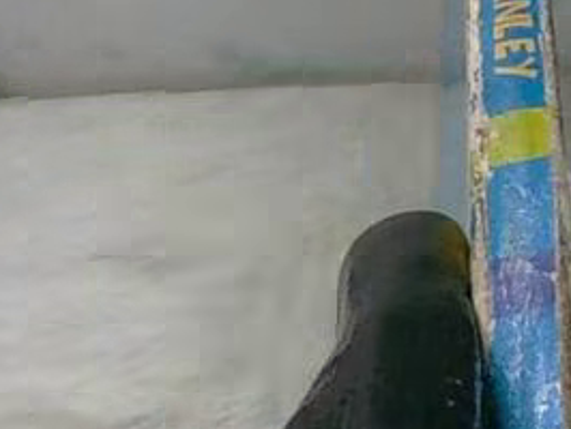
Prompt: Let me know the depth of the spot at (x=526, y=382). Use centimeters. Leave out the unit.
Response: 6.7

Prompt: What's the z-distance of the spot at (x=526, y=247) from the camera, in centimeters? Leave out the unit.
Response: 7.5

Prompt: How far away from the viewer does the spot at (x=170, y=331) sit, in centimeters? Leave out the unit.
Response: 80.5

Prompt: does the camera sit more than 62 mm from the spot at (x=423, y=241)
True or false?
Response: true

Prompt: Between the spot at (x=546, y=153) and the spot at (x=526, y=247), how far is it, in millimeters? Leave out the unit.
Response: 11

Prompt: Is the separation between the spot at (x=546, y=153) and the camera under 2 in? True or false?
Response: false

